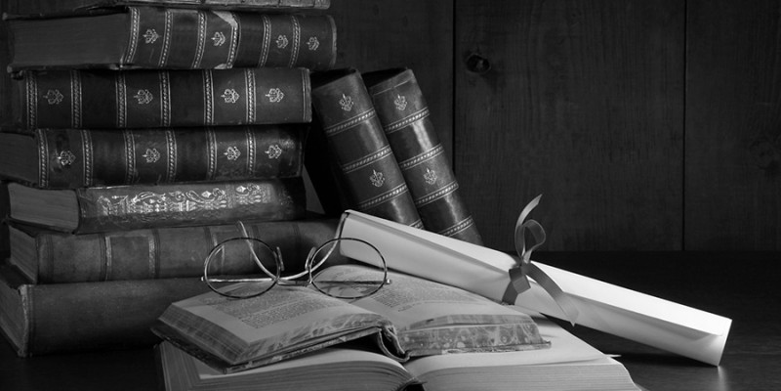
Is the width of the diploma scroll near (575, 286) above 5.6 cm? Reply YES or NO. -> NO
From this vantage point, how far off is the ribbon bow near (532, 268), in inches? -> 46.3 in
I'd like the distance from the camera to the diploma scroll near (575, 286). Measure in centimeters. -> 116.9 cm
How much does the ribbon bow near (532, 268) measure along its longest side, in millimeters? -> 90 mm
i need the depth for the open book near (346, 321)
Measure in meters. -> 1.022 m
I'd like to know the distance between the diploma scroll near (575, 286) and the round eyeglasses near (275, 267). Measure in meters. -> 0.240 m
